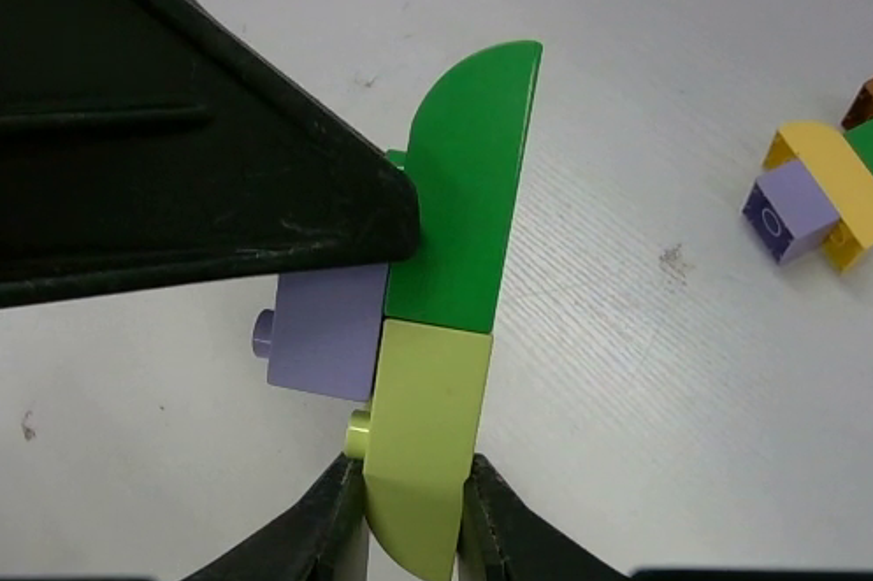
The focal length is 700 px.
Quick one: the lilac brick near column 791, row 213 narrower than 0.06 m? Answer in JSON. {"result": true}
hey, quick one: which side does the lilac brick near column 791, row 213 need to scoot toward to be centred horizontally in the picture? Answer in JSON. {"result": "left"}
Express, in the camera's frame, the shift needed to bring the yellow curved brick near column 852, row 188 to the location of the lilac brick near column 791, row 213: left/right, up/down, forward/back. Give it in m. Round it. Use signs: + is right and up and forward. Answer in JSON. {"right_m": -0.02, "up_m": -0.01, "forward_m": 0.00}
